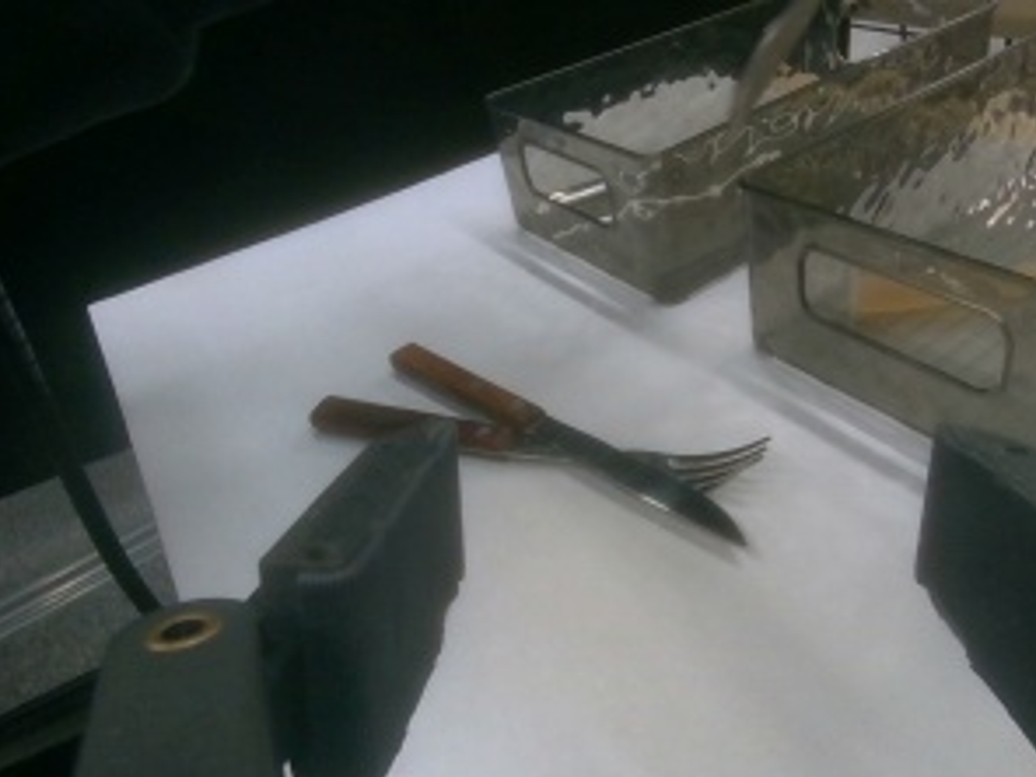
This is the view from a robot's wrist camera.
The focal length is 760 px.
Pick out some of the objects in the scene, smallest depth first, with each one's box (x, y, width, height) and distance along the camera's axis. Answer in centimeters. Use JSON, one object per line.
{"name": "metal utensil", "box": [392, 343, 354, 203], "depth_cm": 27.3}
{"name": "metal utensil", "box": [312, 396, 458, 94], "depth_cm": 33.1}
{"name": "knife with wooden handle", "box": [312, 396, 216, 59], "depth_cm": 33.1}
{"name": "clear gray plastic bin", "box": [486, 0, 508, 301], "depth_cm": 33.6}

